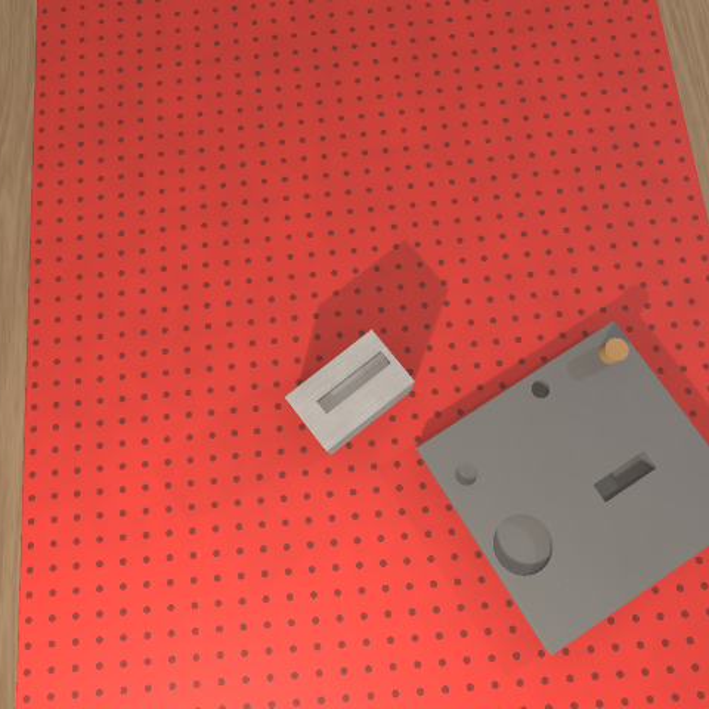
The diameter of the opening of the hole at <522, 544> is 48mm.
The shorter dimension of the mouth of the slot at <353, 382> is 13mm.
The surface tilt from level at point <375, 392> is 0 deg.
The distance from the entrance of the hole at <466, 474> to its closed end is 4mm.
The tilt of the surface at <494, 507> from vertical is 90 deg.
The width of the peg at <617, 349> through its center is 19mm.
